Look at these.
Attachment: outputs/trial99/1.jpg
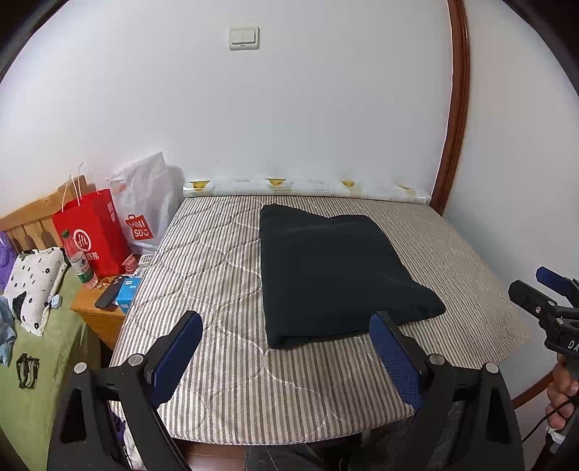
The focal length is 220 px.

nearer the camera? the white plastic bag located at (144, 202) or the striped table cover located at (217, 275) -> The striped table cover.
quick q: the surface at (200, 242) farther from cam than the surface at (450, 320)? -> Yep.
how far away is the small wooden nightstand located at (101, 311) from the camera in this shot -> 471 millimetres.
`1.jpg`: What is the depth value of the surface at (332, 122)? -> 592 millimetres.
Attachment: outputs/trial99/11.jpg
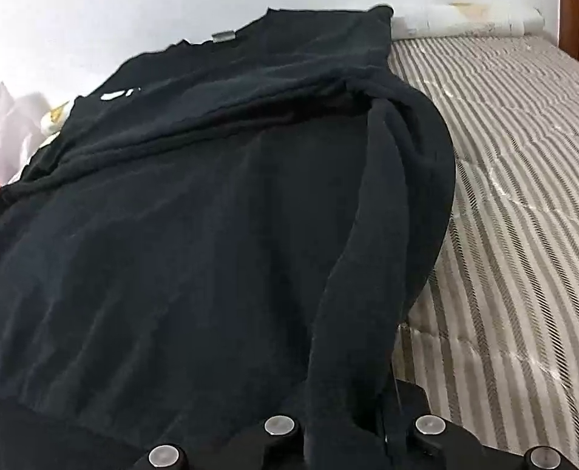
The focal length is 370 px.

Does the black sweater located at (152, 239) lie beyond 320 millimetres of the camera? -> Nope.
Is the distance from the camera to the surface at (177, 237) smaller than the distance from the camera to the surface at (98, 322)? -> Nope.
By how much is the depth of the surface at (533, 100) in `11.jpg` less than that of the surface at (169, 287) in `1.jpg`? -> 104 millimetres.
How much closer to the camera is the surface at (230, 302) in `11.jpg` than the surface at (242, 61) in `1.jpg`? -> 272 millimetres.
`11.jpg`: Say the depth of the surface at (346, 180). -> 218 millimetres.
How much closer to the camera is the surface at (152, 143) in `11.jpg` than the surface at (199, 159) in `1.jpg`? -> 328 millimetres.
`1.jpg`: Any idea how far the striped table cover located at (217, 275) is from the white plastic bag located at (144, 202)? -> 378 millimetres.
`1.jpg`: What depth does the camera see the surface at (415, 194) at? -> 723 millimetres.
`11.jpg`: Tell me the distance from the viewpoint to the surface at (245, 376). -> 152 millimetres.
